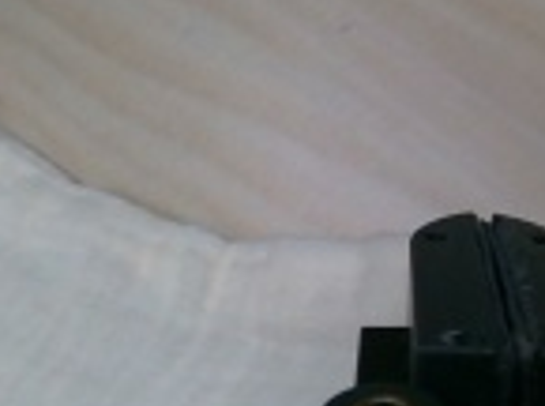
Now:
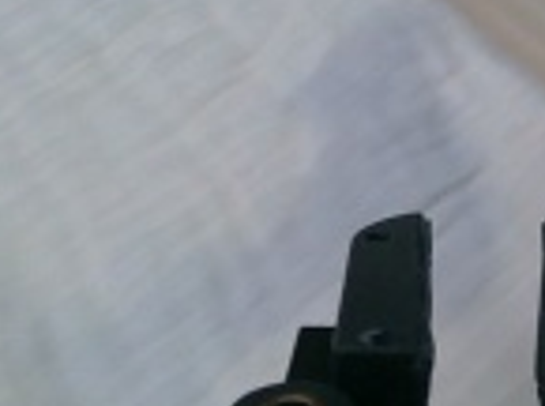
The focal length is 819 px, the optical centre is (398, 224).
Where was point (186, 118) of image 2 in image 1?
out of view
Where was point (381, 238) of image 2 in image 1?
on the gripper
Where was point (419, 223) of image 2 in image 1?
on the gripper
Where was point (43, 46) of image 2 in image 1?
out of view
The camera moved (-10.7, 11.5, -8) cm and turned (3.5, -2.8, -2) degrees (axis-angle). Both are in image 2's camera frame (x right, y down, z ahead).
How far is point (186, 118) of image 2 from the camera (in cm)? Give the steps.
Match in image 1: out of view, so can't triangulate
Depth by eye ≈ 19.9 cm
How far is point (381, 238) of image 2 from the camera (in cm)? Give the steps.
Match in image 1: it moves with the camera, so can't triangulate
Depth by eye ≈ 9.8 cm
